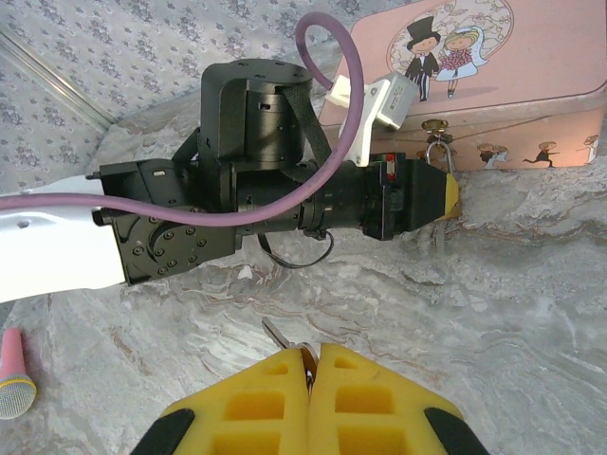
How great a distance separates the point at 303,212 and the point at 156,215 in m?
0.099

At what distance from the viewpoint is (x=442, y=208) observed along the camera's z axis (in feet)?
0.921

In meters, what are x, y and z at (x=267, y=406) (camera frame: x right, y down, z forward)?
(-0.007, 0.035, 0.073)

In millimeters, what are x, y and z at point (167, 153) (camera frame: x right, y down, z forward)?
(-253, -136, 678)

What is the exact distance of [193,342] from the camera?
42.9 cm

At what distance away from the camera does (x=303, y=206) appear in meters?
0.244

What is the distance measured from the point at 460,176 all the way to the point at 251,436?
36.4 cm

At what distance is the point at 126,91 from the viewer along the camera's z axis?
793 millimetres

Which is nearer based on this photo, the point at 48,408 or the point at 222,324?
the point at 222,324

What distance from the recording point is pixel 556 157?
1.037 feet

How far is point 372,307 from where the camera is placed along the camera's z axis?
34.9 centimetres

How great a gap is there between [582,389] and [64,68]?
3.226 feet

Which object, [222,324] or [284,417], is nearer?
[284,417]

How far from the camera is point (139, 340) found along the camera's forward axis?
1.546 feet

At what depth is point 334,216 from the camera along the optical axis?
0.842 ft

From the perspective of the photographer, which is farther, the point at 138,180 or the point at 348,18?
the point at 348,18

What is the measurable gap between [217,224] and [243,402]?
118mm

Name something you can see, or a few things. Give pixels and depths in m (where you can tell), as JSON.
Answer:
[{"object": "key", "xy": [276, 334]}, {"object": "pink tin", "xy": [532, 103], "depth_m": 0.268}]
